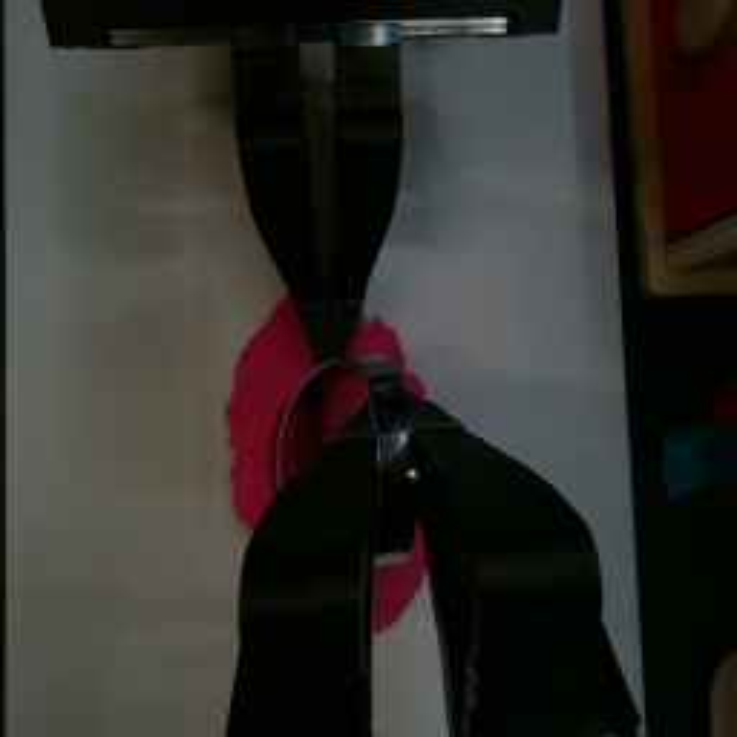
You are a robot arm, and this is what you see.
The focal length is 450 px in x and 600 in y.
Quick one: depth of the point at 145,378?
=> approximately 19.2cm
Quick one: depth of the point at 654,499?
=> approximately 22.4cm
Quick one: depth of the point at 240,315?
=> approximately 19.9cm
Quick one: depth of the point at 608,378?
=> approximately 22.3cm
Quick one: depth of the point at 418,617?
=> approximately 20.6cm
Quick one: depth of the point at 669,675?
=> approximately 22.1cm
